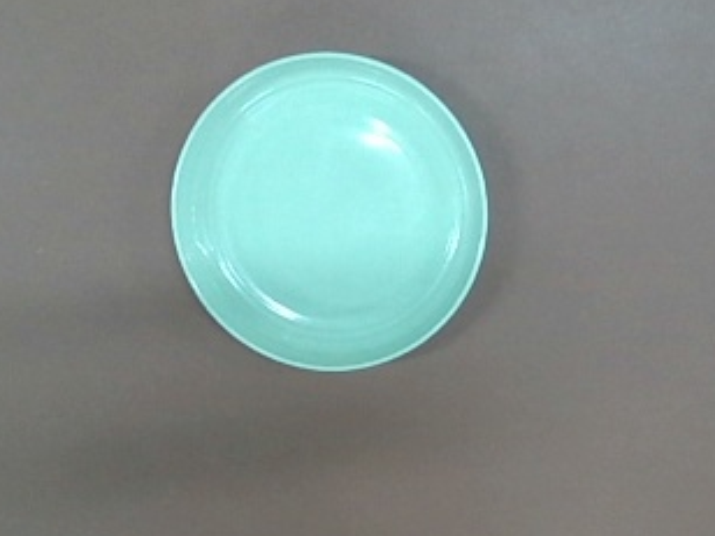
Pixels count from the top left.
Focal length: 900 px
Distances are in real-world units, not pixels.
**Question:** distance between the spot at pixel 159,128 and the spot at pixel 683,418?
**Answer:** 395 mm

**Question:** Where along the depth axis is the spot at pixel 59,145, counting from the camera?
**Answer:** 606 mm

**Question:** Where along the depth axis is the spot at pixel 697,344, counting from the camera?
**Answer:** 575 mm

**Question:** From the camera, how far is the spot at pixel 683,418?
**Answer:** 584 mm

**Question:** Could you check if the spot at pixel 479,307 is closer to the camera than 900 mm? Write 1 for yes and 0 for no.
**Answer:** 1

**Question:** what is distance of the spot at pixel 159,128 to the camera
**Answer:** 597 mm

